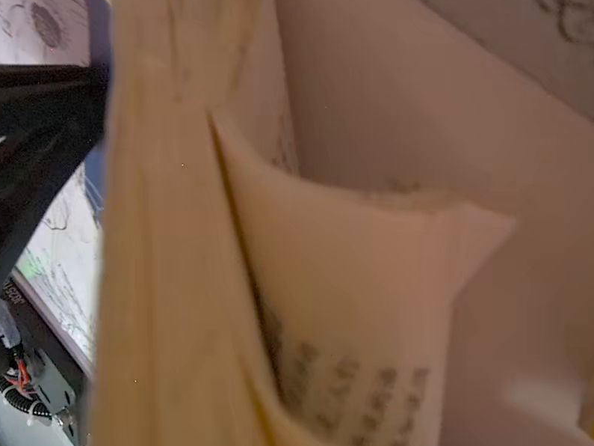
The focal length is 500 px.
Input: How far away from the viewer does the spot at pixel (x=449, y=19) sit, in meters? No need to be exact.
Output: approx. 0.09 meters
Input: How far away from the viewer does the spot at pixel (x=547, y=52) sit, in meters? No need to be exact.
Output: approx. 0.08 meters
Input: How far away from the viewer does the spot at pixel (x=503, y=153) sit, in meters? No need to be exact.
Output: approx. 0.09 meters
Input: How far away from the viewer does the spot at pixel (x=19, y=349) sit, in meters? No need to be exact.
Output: approx. 0.36 meters
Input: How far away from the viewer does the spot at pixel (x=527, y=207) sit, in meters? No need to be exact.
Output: approx. 0.09 meters
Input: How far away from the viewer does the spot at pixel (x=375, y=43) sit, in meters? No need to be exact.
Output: approx. 0.10 meters
